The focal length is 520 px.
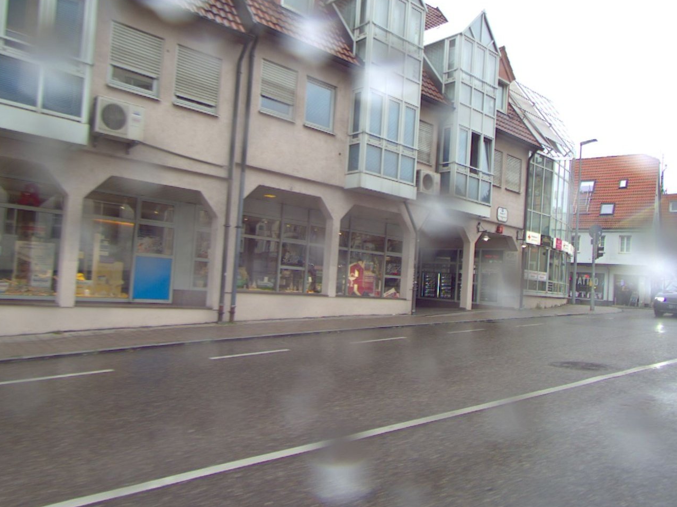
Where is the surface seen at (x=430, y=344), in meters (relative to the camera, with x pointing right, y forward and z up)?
(1.64, 9.54, -1.58)

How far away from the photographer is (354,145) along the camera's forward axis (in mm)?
14315

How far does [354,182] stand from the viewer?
13.9 m

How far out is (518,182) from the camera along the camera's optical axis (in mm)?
20712

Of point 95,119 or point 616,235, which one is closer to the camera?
point 95,119

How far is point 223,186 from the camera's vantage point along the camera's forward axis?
11.9 m

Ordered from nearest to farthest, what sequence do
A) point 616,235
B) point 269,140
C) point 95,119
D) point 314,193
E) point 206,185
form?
point 95,119 → point 206,185 → point 269,140 → point 314,193 → point 616,235

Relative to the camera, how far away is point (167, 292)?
521 inches

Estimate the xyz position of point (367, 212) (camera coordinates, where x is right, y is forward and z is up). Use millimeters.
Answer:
(963, 18106, 1371)

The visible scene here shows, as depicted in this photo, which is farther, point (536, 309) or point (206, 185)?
point (536, 309)

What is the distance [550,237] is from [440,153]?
347 inches

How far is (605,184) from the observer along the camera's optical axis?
148 feet

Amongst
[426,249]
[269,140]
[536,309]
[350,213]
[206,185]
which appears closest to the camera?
[206,185]

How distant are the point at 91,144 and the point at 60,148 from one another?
0.57 meters

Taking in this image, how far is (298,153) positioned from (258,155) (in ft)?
4.12

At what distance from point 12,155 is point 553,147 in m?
20.7

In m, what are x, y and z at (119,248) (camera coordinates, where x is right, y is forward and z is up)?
(-6.77, 15.69, 0.14)

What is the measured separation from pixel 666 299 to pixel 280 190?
50.8 ft

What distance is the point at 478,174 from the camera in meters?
17.7

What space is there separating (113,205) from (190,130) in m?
5.14

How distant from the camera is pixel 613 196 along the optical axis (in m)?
43.8

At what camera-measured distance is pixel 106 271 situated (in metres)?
12.5
